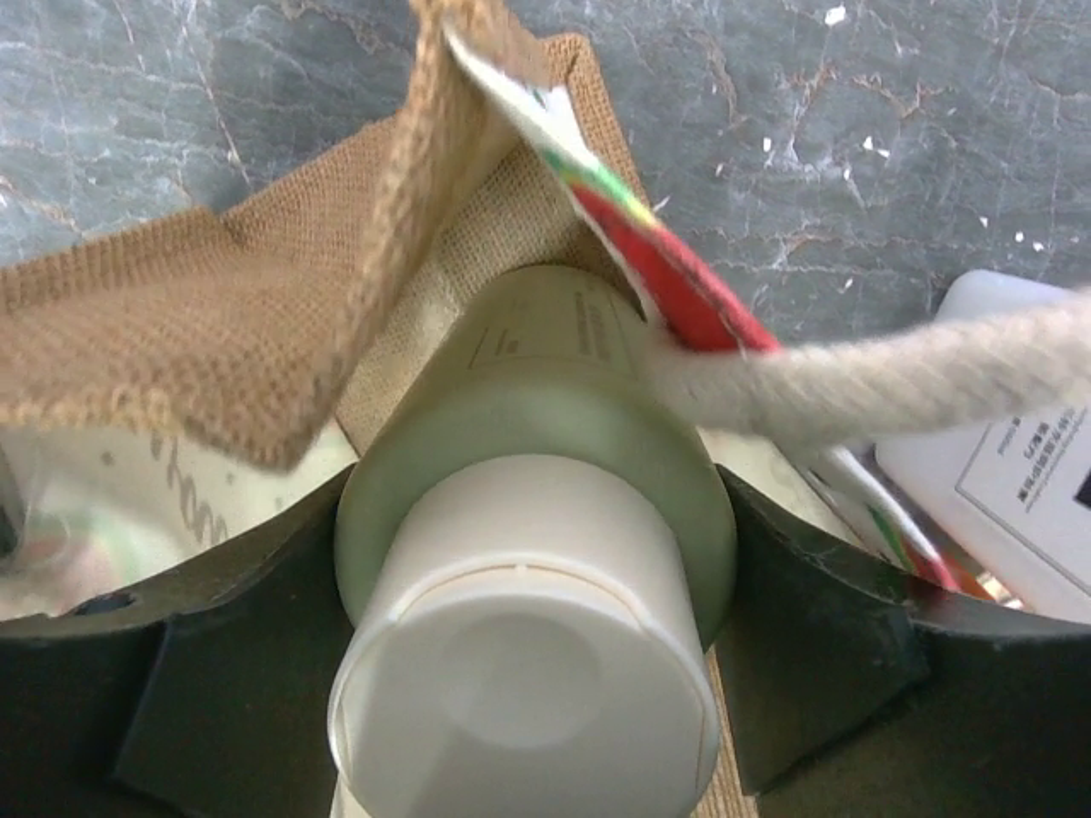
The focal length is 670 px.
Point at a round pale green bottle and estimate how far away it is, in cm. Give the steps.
Position in the image: (546, 426)
Edge pixels: (375, 439), (711, 462)
Size in the image = √((711 − 375)² + (462 − 439)²) = 337 px
Real size ≈ 5.3 cm
Distance = focal length × real size / size in the image = 670 × 5.3 / 337 = 10.5 cm
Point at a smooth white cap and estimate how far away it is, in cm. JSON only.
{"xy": [520, 682], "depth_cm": 7.6}
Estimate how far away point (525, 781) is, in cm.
8.0
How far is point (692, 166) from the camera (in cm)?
20.7
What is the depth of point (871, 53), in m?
0.196
